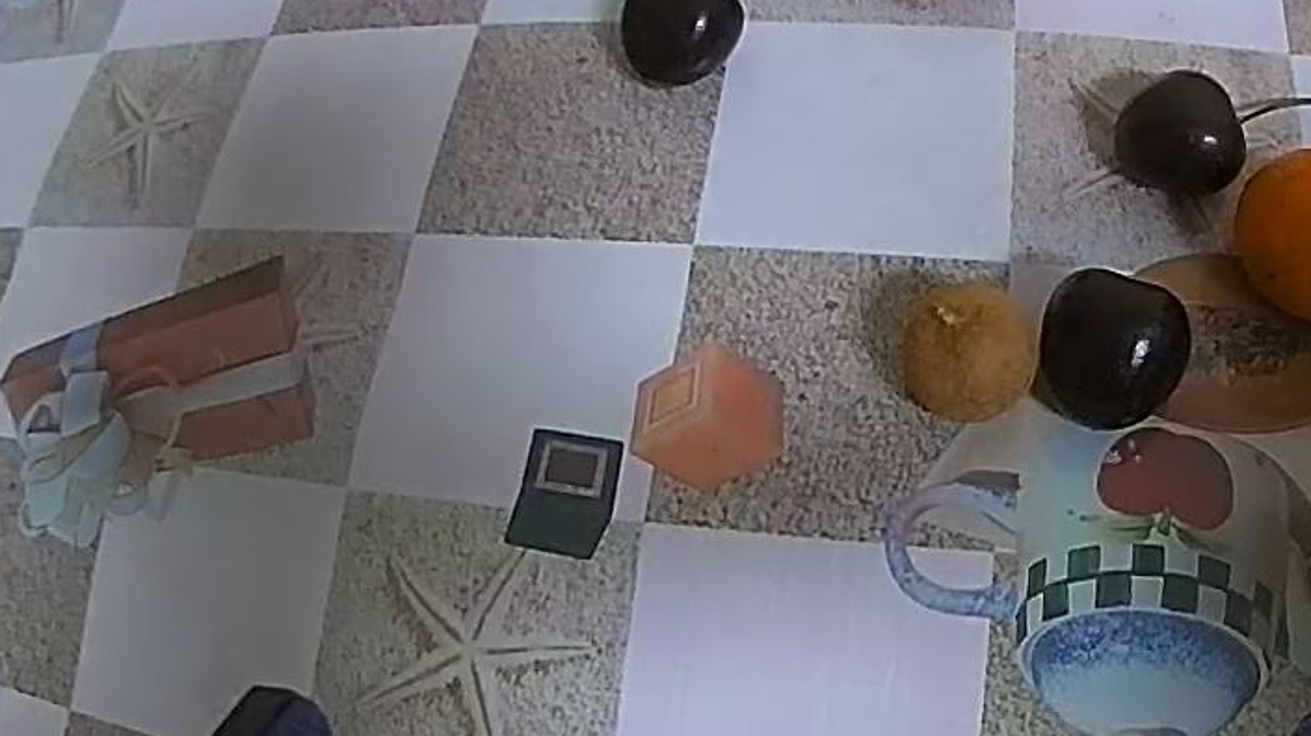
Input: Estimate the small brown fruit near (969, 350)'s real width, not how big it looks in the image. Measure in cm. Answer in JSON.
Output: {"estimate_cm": 2.5}
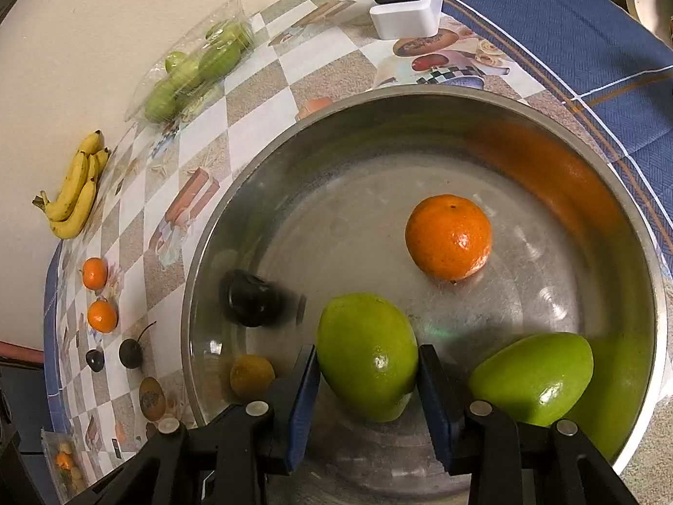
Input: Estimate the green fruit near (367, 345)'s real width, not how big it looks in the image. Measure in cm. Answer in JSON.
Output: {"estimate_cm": 3.8}
